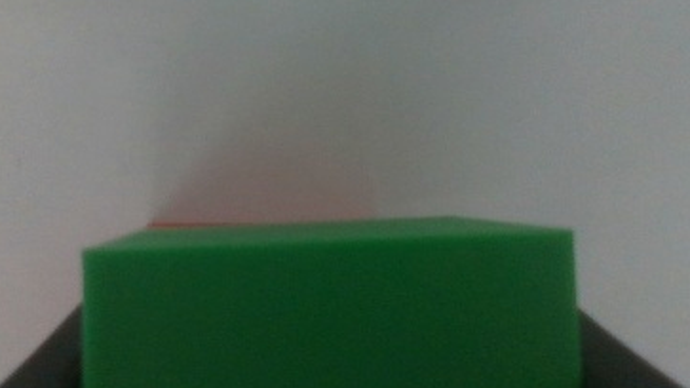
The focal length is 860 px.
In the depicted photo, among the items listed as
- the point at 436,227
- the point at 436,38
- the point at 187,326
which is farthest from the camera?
the point at 436,38

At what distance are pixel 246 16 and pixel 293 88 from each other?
19mm

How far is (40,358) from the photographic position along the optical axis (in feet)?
0.322

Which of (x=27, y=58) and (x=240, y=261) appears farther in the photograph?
(x=27, y=58)

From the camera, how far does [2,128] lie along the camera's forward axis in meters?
0.179

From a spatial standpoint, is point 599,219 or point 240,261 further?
point 599,219

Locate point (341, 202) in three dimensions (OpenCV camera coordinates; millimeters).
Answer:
(-1, 2, 187)

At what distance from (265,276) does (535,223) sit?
0.327 feet

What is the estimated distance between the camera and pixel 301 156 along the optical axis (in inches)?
7.31

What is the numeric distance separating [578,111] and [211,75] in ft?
0.266

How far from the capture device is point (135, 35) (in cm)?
18.1

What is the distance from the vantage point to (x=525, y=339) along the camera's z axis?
10.9 cm

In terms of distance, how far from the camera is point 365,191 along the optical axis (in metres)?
0.187

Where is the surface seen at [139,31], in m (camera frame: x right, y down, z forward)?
(-0.044, -0.035, 0.181)

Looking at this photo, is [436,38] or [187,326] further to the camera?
[436,38]

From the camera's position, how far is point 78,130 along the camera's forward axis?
18.0 cm

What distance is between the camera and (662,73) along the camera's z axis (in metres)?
0.194

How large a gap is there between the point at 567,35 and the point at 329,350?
114 mm

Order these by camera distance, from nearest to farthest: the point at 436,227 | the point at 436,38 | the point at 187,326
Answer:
the point at 187,326, the point at 436,227, the point at 436,38

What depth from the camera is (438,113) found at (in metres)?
0.189

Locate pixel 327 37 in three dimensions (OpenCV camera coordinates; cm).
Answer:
(-0.4, -3.4, 18.6)

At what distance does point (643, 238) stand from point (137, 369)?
129 mm

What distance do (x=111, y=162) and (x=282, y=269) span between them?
0.286ft
